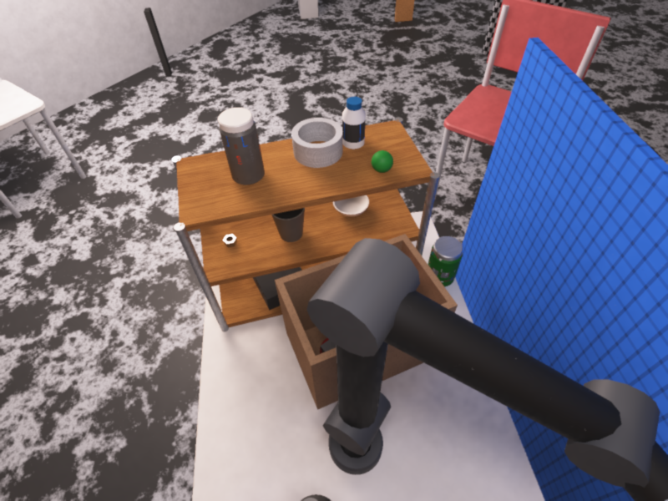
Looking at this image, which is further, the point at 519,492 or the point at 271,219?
the point at 271,219

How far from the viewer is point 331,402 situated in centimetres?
89.9

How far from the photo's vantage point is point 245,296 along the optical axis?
1.07 metres

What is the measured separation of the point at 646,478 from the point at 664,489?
0.03 meters

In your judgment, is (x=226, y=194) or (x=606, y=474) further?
(x=226, y=194)

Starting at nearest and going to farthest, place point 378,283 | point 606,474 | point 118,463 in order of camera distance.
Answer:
point 378,283 < point 606,474 < point 118,463

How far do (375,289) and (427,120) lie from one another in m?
2.50

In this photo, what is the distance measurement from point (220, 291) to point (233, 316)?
3.31 inches

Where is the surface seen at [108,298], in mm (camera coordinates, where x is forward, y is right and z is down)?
(1858, -994, 212)

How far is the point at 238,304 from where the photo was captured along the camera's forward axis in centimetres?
105.3

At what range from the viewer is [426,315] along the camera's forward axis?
0.41m

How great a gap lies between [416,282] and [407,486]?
56.2 centimetres

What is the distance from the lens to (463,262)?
57.15 inches

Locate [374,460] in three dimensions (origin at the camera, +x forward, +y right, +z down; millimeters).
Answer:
(800, 77, 399)

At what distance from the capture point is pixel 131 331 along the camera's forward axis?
1751 millimetres

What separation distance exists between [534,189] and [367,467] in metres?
0.70

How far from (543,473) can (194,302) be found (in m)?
1.41

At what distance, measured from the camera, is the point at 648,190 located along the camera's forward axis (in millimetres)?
651

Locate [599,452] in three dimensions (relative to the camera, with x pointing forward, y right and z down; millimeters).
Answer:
(467, 294, 224)

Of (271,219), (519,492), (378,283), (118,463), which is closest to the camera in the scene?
(378,283)

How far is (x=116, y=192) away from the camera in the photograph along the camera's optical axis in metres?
2.30

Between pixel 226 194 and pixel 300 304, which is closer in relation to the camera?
pixel 226 194

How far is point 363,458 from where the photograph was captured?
31.57 inches
